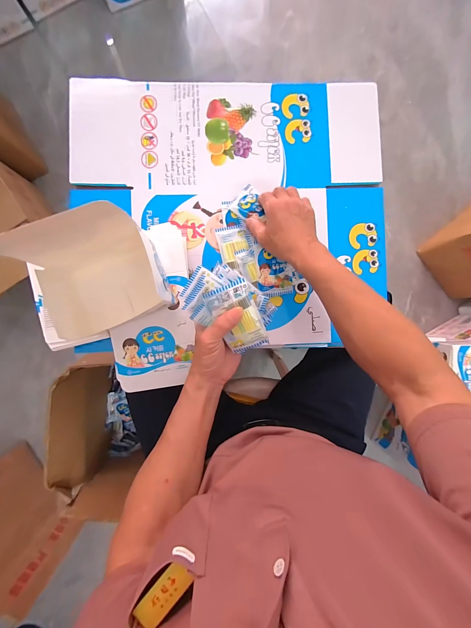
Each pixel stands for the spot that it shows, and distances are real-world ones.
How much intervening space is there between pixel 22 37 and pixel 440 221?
1713mm

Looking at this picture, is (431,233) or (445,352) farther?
(431,233)

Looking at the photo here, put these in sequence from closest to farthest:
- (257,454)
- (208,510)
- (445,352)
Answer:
(208,510) < (257,454) < (445,352)

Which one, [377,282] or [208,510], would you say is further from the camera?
[377,282]

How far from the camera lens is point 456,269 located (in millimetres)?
941

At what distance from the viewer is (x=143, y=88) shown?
18.90 inches

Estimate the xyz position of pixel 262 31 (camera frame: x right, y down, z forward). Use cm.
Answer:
(10.2, -105.5, 96.8)

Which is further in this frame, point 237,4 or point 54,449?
point 237,4

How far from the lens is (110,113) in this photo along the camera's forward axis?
47.3cm

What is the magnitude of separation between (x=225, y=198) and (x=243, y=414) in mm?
441

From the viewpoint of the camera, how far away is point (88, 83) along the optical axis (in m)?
0.47

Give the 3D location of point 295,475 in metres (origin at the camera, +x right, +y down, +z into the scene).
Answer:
(0.070, 0.191, 0.300)

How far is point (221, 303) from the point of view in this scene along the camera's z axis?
1.154 feet

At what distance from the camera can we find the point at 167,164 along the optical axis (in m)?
0.48

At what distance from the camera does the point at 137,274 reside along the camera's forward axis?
1.361 feet

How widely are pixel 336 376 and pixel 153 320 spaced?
1.250 ft

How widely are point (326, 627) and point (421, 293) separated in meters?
1.20

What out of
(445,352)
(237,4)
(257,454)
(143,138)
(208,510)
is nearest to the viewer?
(208,510)

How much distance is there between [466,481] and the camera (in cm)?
20.6

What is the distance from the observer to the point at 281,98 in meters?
0.49

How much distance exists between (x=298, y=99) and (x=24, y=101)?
3.615ft

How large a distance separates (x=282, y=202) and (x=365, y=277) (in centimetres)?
23.1

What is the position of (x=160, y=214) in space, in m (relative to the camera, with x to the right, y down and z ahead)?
(-0.138, -0.183, 0.475)
